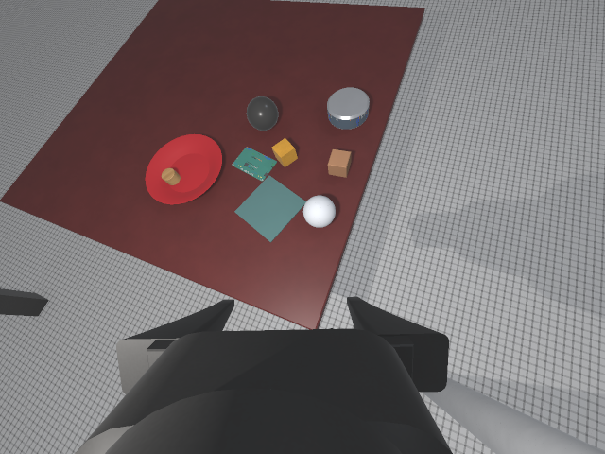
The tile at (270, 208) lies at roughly five hundred thirteen millimetres from the camera.
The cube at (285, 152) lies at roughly five hundred seventeen millimetres from the camera.
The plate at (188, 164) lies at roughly five hundred eighty-six millimetres from the camera.
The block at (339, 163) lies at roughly four hundred eighty-six millimetres from the camera.
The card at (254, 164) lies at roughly five hundred sixty millimetres from the camera.
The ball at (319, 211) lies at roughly four hundred thirty-seven millimetres from the camera.
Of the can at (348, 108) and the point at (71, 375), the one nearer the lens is the can at (348, 108).
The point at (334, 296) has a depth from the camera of one thousand one hundred seventy millimetres.
